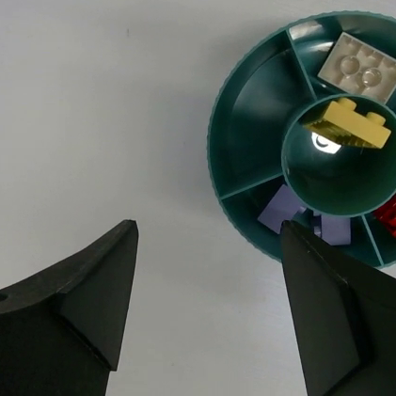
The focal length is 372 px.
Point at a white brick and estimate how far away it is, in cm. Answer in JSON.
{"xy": [365, 68], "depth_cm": 24.0}
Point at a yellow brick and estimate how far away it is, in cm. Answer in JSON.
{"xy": [348, 124], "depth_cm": 17.8}
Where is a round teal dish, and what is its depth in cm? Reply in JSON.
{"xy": [250, 128], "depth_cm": 28.3}
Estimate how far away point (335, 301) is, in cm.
8.5
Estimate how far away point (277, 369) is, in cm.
34.1
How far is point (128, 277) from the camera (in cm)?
13.4
